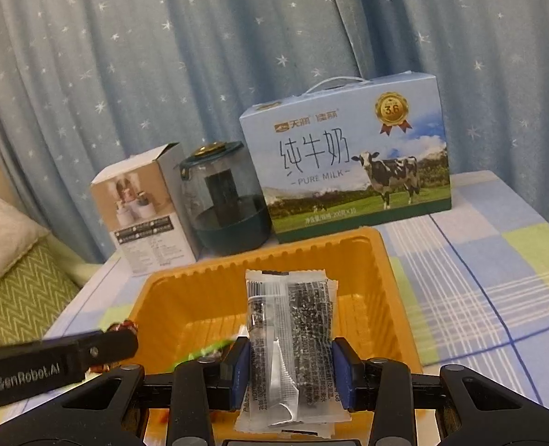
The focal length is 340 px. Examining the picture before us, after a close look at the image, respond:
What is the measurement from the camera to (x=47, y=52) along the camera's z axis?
2.994ft

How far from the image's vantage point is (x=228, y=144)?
0.520 meters

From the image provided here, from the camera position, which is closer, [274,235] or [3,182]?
[274,235]

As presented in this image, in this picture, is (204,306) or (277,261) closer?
(277,261)

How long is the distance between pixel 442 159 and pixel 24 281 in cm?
125.4

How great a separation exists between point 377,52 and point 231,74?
32.0 centimetres

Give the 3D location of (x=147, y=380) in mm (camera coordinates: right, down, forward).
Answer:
(-36, 43, 85)

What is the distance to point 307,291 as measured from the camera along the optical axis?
0.151 meters

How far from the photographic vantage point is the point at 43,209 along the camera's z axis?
1.258m

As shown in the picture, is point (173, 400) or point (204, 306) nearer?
point (173, 400)

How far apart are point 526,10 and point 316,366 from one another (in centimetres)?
69.7

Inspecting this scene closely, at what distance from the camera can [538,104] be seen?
0.494 meters

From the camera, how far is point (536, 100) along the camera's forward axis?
0.494 meters

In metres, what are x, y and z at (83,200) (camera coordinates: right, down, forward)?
(-0.707, -0.099, 1.155)

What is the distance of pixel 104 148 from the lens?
0.963 m

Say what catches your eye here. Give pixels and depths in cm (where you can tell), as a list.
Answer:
- clear black-speckled packet (290, 336)
- checked cloth (524, 303): 28.0 cm

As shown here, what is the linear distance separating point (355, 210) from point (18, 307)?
3.658 ft

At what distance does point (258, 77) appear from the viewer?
0.744 meters
